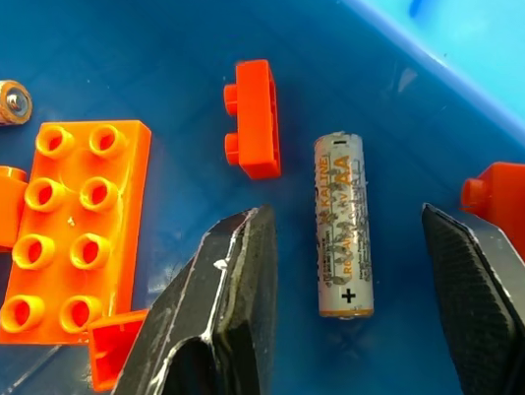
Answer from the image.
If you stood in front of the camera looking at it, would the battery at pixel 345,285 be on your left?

yes

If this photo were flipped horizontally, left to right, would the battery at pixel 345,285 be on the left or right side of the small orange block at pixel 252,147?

left

